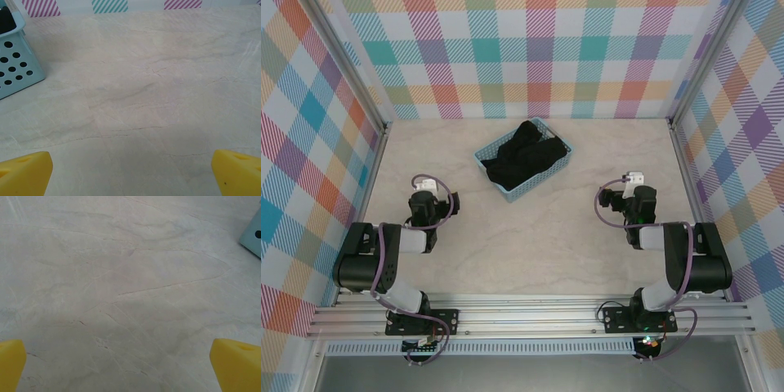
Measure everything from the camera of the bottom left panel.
So is the basket at (259, 236) left of the fingers, or right of them?
A) right
B) left
A)

How far does the arm still need to advance before the fingertips are even with the basket at (259, 236)?
A) 3 inches
B) 14 inches
C) 5 inches
D) 8 inches
C)

